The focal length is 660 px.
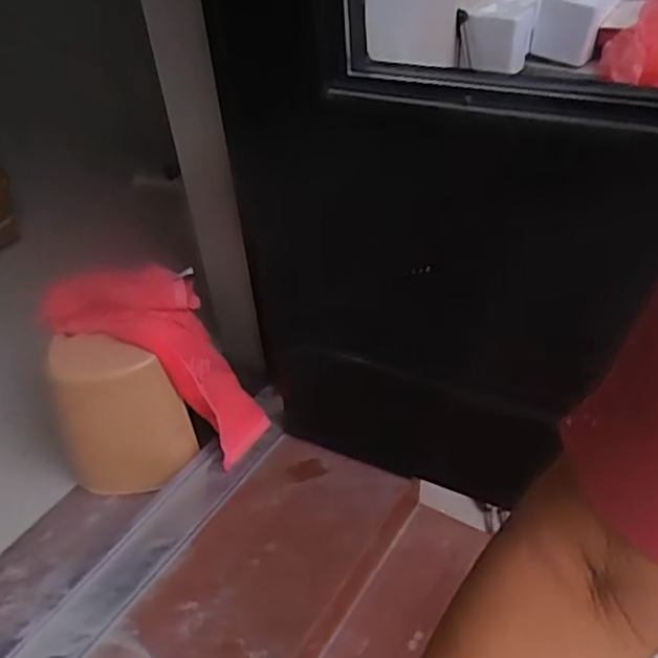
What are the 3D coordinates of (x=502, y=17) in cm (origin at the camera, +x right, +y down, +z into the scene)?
(32.9, -59.2, 125.9)

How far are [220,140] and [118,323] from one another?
12.93 inches

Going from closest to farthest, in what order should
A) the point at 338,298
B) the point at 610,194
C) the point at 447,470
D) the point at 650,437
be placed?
1. the point at 650,437
2. the point at 610,194
3. the point at 338,298
4. the point at 447,470

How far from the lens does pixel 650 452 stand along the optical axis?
0.760 feet

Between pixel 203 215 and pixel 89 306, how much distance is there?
0.25 m

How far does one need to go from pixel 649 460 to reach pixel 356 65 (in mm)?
613

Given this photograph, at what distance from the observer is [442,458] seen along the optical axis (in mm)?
1037

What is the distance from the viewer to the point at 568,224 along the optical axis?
682 mm

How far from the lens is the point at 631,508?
9.68 inches

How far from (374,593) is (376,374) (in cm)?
34.7

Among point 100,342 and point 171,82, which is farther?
point 100,342

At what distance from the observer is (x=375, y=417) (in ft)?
3.38

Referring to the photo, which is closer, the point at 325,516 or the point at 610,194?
the point at 610,194

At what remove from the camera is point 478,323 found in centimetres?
82.8

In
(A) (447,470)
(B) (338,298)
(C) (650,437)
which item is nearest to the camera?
(C) (650,437)

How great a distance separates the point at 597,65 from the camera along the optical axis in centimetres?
131.8

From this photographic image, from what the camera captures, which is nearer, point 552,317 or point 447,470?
point 552,317

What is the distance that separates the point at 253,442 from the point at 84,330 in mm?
342

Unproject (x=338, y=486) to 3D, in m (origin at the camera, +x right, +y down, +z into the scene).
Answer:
(0.017, 0.268, 1.129)

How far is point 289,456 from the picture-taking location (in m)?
1.14

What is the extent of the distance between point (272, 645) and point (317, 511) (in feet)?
0.75

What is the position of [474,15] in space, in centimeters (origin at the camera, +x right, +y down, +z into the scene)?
(26.3, -56.8, 120.1)

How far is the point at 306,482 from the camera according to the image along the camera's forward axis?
1.12 metres
